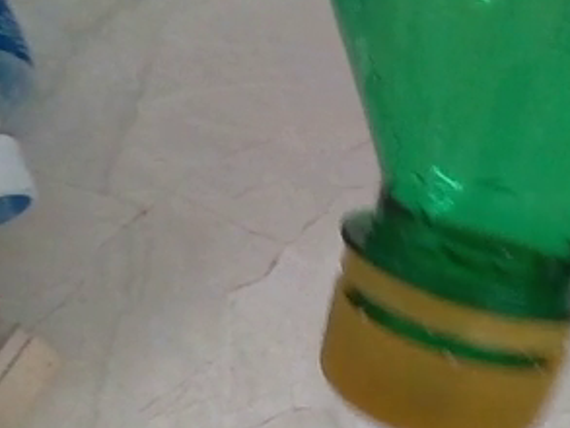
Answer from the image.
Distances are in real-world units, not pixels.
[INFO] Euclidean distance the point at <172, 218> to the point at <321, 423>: 9.7 cm.
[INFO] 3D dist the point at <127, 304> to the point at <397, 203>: 20.8 cm.
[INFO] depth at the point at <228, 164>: 31.2 cm.
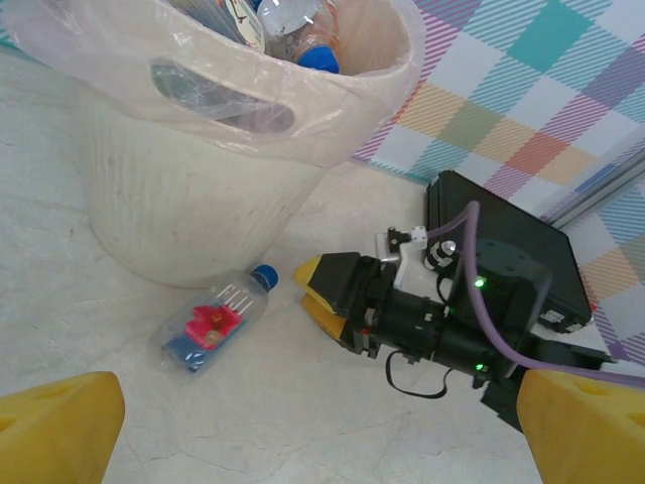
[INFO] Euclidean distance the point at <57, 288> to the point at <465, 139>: 68.2 cm.
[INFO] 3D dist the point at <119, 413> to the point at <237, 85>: 17.4 cm.
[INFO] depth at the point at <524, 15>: 56.1 cm.
